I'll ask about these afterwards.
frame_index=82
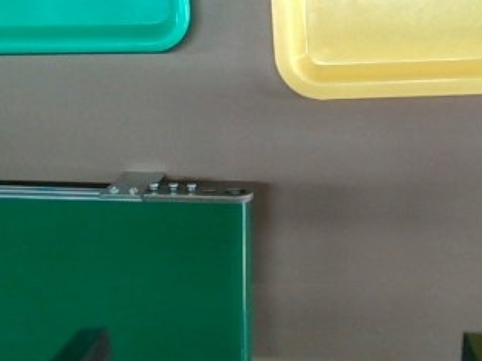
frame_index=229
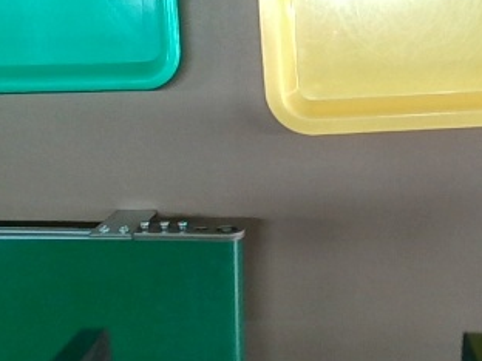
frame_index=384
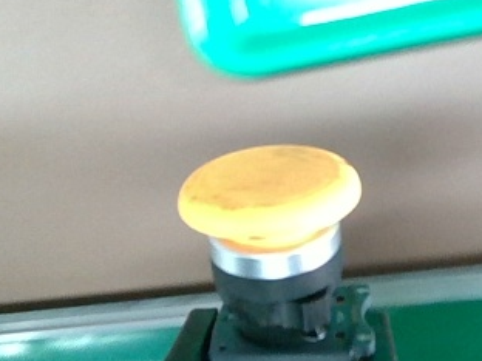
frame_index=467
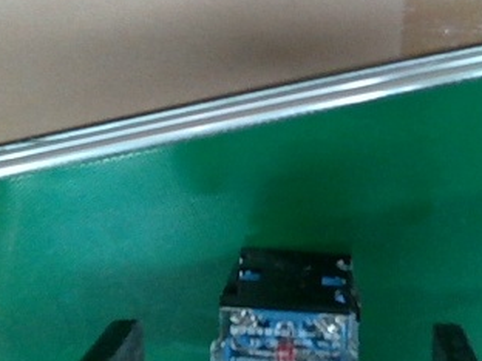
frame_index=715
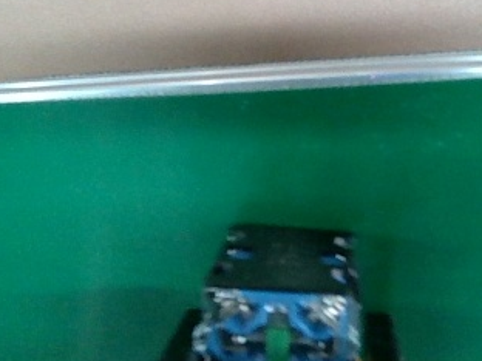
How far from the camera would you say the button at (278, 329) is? 134 mm
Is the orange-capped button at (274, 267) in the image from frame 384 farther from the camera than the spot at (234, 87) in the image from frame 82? No
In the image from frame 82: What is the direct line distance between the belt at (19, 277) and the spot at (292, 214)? 222 mm
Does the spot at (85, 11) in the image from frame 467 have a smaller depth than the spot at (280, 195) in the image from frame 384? No
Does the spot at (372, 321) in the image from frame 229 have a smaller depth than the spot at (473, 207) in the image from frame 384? No
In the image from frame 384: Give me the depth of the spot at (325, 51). 280 mm
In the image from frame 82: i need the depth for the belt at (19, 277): 505 mm
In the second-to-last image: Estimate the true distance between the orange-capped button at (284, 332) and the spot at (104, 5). 139 mm
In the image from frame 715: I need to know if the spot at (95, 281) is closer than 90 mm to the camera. No
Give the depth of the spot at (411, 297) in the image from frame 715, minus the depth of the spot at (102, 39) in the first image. -338 mm
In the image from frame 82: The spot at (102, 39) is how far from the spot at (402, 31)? 242 mm
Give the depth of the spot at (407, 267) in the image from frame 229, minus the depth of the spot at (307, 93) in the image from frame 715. 366 mm
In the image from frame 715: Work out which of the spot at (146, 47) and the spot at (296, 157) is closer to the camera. The spot at (296, 157)
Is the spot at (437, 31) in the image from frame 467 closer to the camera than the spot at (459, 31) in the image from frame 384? Yes
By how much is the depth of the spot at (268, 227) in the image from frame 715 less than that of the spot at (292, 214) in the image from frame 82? 366 mm
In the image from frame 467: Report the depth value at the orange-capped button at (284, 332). 154 mm
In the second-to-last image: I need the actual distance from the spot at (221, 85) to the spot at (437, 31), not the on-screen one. 82 mm
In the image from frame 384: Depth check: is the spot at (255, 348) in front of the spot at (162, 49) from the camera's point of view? Yes
